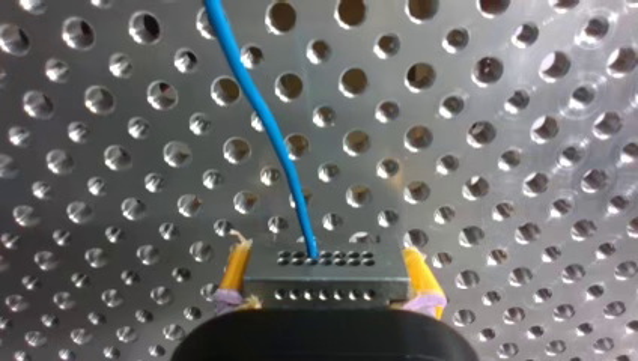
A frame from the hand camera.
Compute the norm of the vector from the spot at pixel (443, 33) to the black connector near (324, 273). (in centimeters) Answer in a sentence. It's about 7.8 cm.
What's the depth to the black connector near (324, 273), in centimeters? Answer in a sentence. That's 10.9 cm.
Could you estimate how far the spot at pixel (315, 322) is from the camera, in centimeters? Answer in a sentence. It's about 7.2 cm away.
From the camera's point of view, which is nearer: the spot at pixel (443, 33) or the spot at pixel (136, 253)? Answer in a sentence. It looks like the spot at pixel (443, 33) is nearer.
